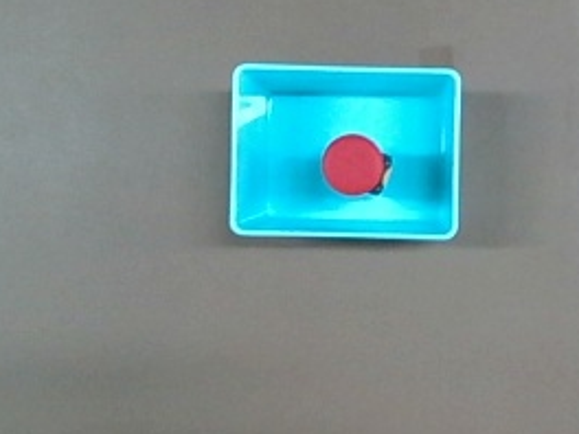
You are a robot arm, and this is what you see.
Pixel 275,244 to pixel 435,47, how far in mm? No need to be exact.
180 mm

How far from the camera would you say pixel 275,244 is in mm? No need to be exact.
614 mm

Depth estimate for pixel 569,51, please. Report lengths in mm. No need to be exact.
577 mm

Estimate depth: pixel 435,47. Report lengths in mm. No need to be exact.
593 mm

